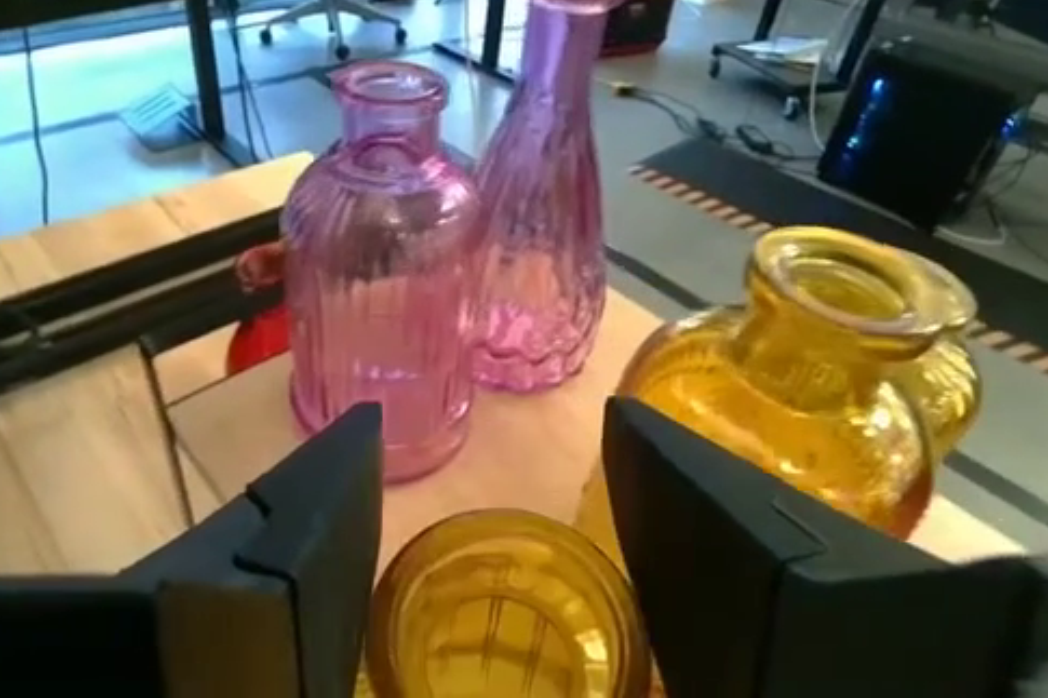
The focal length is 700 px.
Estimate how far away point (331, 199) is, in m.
0.190
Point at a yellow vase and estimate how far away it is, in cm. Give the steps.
Position in the image: (506, 621)
Edge pixels: (372, 603), (636, 603)
Apparent size = 636 - 372 = 264 px
Real size ≈ 3.1 cm
Distance from the camera = focal length · real size / apparent size = 700 · 3.1 / 264 = 8.2 cm
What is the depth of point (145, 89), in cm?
288.3
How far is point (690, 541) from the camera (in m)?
0.077
